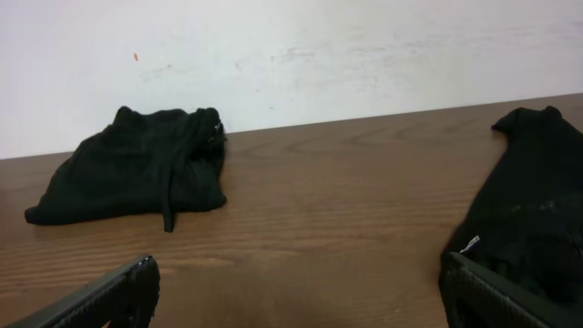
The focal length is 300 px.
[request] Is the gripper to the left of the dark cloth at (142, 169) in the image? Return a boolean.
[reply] False
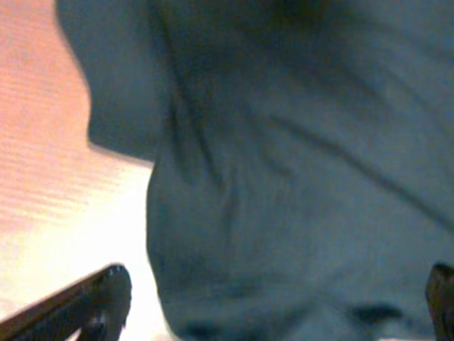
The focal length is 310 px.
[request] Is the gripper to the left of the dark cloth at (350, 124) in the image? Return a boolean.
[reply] True
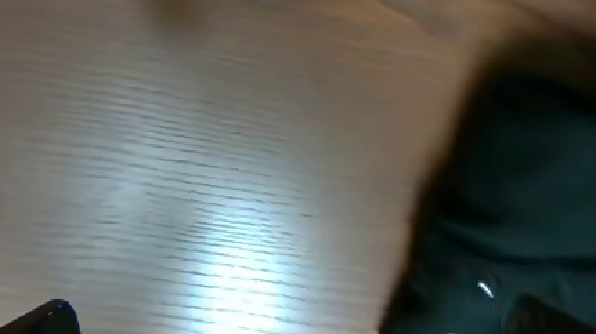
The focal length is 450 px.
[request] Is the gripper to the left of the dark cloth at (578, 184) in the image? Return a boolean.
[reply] True
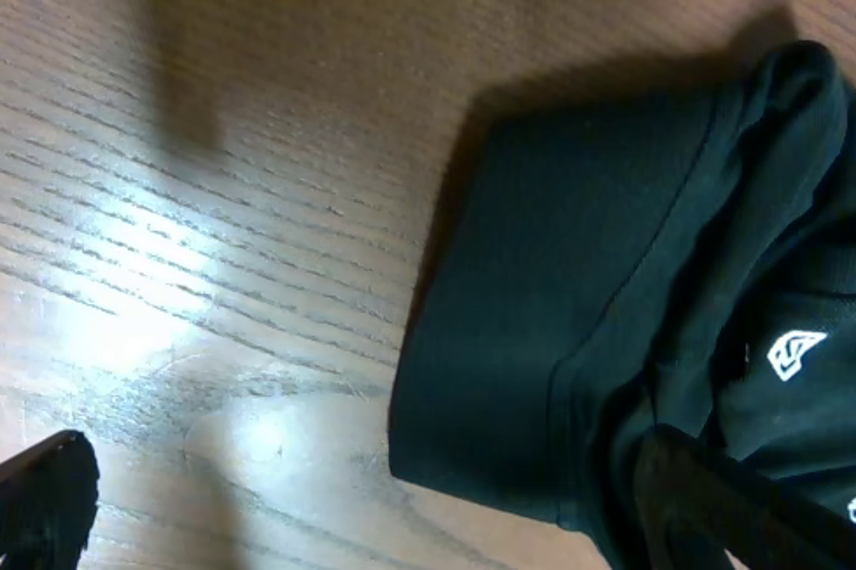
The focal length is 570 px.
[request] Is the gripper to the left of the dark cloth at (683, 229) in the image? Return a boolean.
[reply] True
